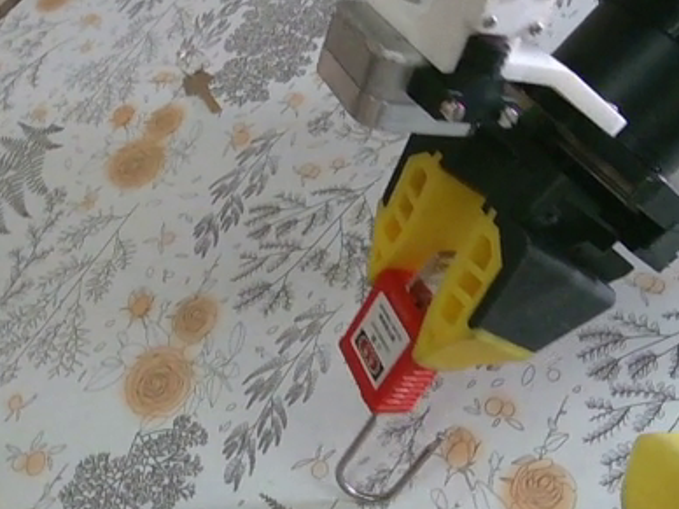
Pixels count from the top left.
Question: Depth estimate for the red padlock seen at [385, 350], please. (in metres) Tell me briefly.
Answer: The camera is 0.272 meters from the red padlock seen at [385, 350].

Question: What is the depth value of the surface at [503, 282]? (in metres) Tell me briefly.
Answer: Depth: 0.222 meters.

Question: What's the distance to the surface at [0, 488] from the camera position? (in metres) Tell me briefly.
Answer: Roughly 0.351 meters.

Question: Estimate, in the real 3D scene, the distance from the surface at [392, 256] to the red padlock seen at [385, 350]. (in metres) Tell me briefly.
Answer: Close to 0.037 meters.

